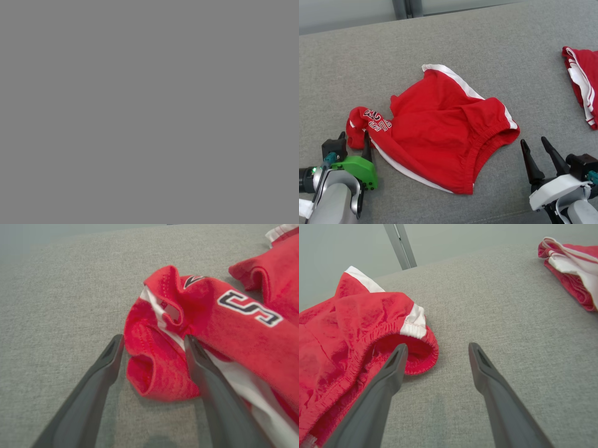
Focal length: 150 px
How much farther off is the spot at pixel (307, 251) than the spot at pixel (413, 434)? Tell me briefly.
Something like 467 mm.
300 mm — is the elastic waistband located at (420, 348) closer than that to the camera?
yes
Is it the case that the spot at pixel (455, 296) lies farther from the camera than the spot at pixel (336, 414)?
yes
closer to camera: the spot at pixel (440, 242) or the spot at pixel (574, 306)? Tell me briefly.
Going with the spot at pixel (574, 306).
